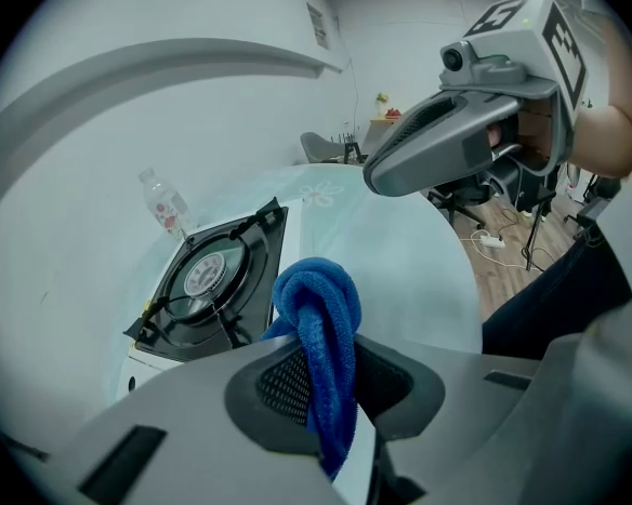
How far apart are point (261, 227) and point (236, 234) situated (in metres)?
0.036

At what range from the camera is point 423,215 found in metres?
0.282

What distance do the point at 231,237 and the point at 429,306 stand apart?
0.885ft

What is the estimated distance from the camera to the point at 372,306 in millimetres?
197

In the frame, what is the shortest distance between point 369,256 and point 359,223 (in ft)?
0.287

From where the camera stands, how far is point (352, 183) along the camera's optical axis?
1.417 feet

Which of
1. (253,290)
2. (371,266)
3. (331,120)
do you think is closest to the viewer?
(253,290)

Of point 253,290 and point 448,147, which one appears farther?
point 253,290

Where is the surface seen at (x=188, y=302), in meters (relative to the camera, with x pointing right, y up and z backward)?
(-0.149, -0.058, -0.162)

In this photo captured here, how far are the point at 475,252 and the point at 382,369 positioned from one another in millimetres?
1487

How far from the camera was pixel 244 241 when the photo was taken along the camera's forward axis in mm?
205

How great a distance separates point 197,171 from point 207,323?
0.851m

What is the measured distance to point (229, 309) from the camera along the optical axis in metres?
0.144

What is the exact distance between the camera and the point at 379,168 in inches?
3.52

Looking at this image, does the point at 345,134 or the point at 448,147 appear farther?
the point at 345,134

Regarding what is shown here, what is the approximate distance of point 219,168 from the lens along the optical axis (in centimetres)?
76.4

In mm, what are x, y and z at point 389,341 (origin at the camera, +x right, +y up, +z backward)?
(42, -52, -83)

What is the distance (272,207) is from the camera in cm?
22.7

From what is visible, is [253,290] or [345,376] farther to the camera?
[253,290]

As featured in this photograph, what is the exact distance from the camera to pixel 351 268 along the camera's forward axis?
24.4 cm

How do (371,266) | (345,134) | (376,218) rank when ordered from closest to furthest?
1. (371,266)
2. (376,218)
3. (345,134)

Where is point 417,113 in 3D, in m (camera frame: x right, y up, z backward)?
(0.070, 0.099, -0.082)

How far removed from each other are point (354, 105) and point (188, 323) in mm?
2976
